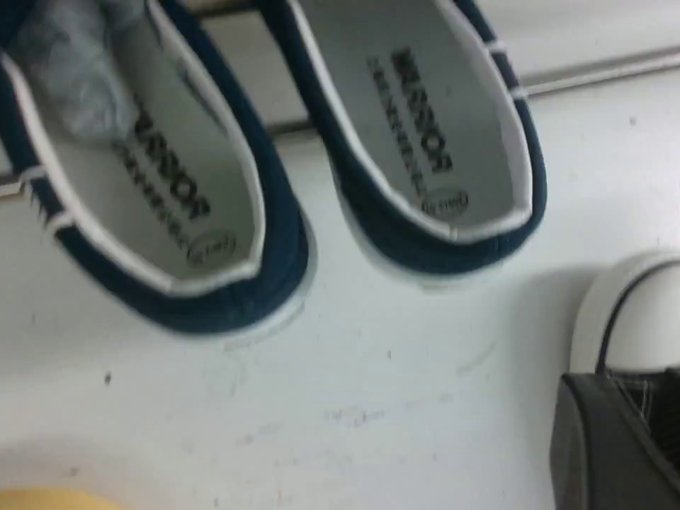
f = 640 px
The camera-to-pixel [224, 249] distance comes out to 18.8 cm.
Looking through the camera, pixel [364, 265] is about 32.0 cm away.
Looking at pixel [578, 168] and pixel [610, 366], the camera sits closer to pixel [610, 366].
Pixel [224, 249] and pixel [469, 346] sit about 16.8 cm from each other.
